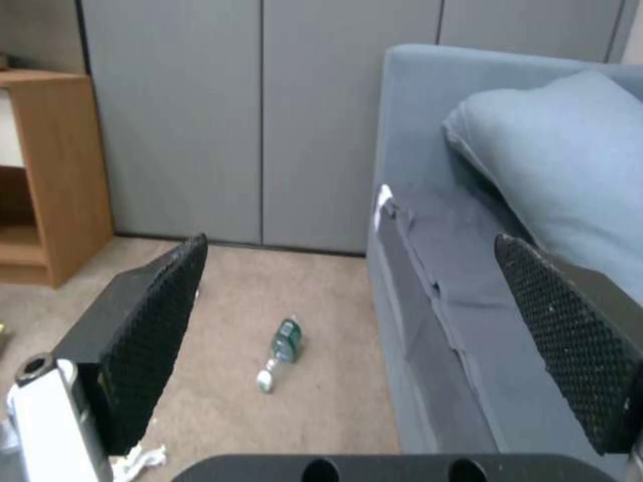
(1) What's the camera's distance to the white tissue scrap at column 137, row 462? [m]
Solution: 0.572 metres
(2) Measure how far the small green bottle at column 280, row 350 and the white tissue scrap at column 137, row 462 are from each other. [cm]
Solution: 31.6 centimetres
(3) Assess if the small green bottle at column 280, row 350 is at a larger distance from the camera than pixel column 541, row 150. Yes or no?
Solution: yes
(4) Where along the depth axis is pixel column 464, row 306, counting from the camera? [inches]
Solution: 16.4 inches
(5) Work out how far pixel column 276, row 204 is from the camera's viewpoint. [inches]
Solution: 47.3 inches
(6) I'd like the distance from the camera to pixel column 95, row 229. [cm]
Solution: 114.0 centimetres
